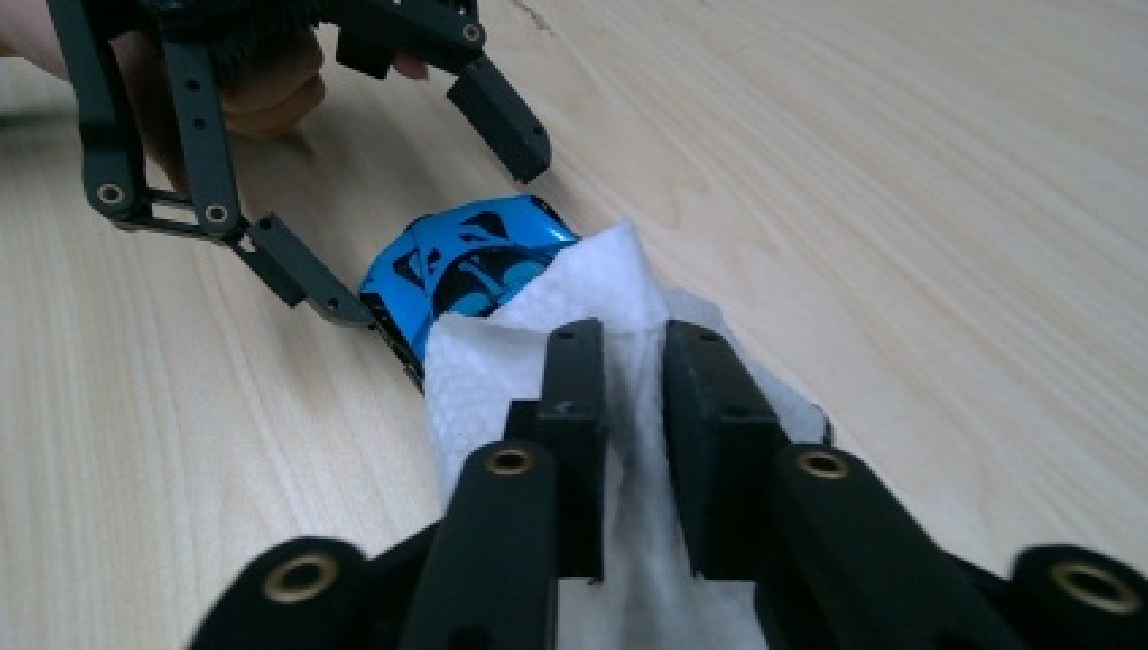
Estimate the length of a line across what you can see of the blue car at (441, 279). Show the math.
Physical size: about 6.5 cm
Edges: (383, 333), (533, 196)
Size in the image = sqrt((533 - 383)^2 + (333 - 196)^2) = 203 px
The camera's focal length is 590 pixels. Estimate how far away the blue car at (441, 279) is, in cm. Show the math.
Depth = focal length * physical size / size in the image = 590 * 6.5 / 203 = 18.9 cm
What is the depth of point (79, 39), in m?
0.14
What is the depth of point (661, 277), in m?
0.20
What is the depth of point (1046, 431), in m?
0.17
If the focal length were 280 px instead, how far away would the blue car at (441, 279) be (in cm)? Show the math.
Depth = focal length * physical size / size in the image = 280 * 6.5 / 203 = 9.0 cm
